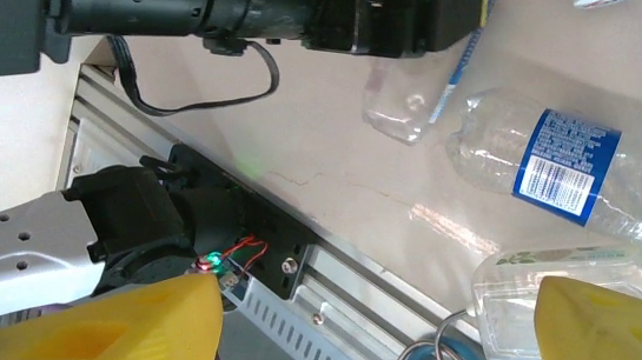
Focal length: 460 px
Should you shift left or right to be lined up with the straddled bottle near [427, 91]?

right

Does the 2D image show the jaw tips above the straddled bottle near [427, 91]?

no

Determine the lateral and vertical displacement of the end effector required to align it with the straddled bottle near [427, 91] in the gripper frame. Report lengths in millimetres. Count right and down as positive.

36, 53

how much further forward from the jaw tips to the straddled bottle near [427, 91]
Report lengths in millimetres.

249

